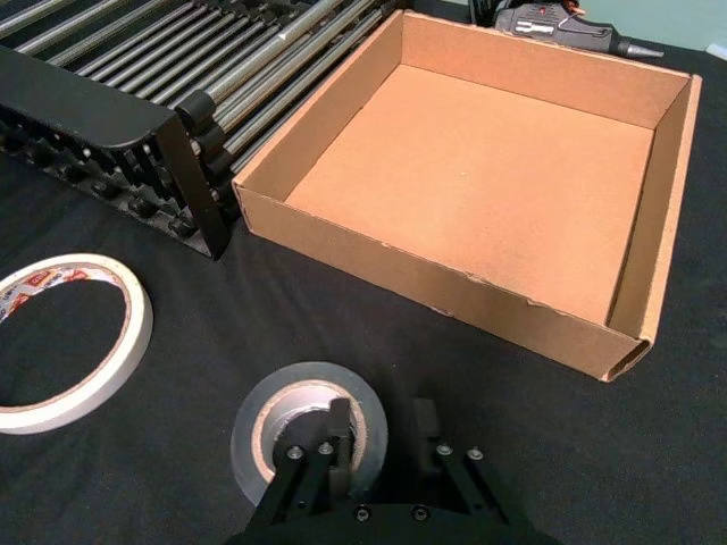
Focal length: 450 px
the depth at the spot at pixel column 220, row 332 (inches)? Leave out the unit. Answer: 8.8
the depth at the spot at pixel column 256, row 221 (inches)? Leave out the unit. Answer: 9.7
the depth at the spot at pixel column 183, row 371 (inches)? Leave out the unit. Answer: 8.3
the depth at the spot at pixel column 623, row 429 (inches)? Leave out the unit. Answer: 7.5
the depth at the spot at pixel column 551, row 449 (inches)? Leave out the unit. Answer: 7.3
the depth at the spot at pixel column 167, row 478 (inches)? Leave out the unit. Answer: 7.2
